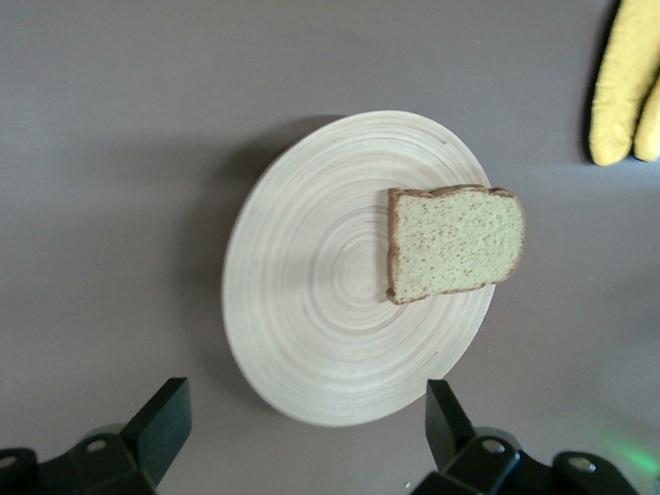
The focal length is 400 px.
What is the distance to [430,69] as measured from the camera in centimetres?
39.9

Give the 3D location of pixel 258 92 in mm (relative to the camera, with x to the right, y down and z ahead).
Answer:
(-62, -132, 328)

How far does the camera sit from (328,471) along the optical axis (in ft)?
1.488

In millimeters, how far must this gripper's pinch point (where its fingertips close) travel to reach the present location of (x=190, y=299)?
210

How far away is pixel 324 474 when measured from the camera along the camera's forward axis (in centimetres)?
45.2

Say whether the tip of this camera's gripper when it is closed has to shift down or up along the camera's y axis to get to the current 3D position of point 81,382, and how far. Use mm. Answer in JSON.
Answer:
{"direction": "down", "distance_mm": 40}

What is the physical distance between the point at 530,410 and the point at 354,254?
1.419 ft

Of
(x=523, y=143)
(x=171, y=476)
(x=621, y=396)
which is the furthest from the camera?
(x=621, y=396)

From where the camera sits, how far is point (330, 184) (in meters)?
0.352

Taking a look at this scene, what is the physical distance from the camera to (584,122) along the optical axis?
52.2cm

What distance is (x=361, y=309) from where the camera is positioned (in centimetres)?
41.2

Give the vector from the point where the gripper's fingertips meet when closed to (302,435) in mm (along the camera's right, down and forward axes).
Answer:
(-23, 135, 263)

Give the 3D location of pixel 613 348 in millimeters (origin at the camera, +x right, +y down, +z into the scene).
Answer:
(484, 166, 685)

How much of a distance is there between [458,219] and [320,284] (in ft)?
0.494

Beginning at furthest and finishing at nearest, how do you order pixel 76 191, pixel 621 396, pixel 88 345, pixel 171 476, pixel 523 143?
1. pixel 621 396
2. pixel 523 143
3. pixel 171 476
4. pixel 88 345
5. pixel 76 191

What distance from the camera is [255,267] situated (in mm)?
328

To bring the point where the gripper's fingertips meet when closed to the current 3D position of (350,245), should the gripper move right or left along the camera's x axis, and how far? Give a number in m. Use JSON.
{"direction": "right", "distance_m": 0.027}

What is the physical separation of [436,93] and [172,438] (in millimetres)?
390

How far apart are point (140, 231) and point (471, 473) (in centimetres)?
29.0

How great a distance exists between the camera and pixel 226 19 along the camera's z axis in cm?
30.5

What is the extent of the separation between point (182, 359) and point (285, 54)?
0.275 meters

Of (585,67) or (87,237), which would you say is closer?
(87,237)

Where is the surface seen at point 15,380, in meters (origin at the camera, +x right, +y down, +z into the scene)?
(-0.234, 0.094, 0.292)

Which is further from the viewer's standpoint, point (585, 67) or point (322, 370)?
point (585, 67)

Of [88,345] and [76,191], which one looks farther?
[88,345]

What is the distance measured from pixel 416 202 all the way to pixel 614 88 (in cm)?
35.1

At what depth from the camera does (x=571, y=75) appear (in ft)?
1.615
